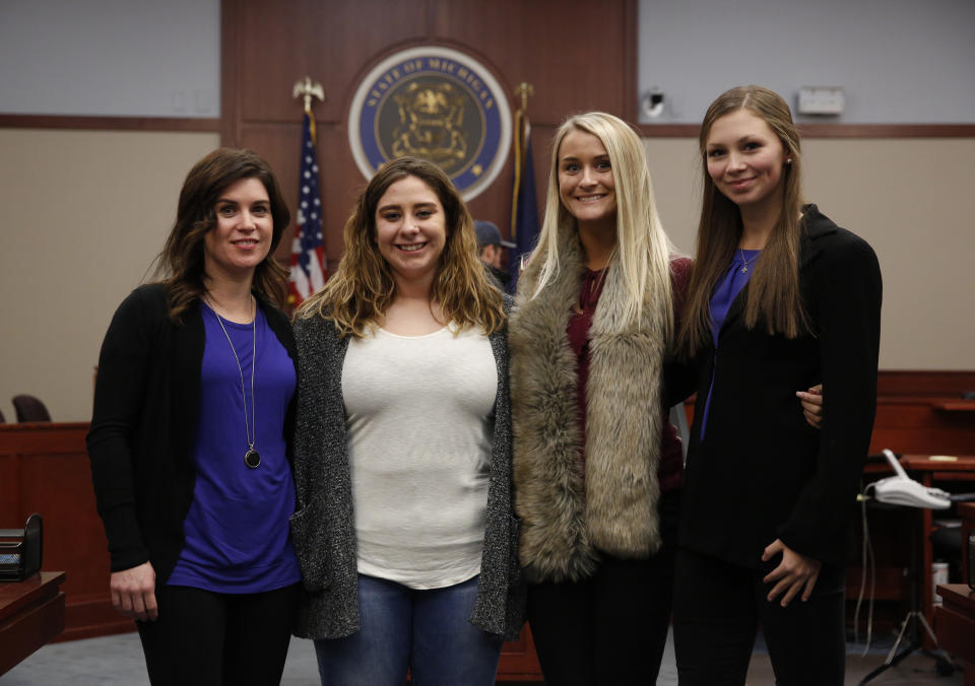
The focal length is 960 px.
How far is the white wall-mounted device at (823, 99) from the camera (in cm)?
658.2
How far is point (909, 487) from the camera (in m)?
3.799
